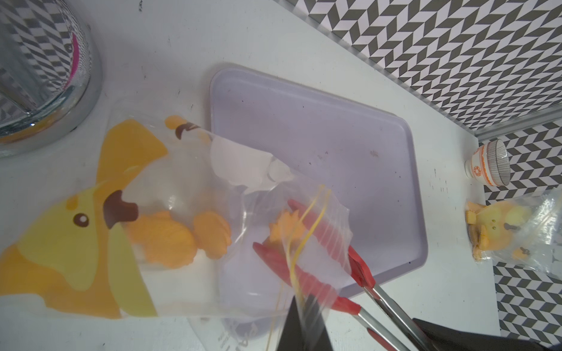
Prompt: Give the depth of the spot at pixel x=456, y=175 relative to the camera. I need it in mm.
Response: 537

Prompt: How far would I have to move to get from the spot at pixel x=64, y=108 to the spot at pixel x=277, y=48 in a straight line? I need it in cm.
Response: 24.0

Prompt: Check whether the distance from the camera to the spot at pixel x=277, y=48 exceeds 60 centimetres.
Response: no

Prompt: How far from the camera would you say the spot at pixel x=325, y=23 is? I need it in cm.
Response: 35.2

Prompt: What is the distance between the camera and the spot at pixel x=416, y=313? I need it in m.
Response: 0.353

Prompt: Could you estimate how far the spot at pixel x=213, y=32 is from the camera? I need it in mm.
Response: 250

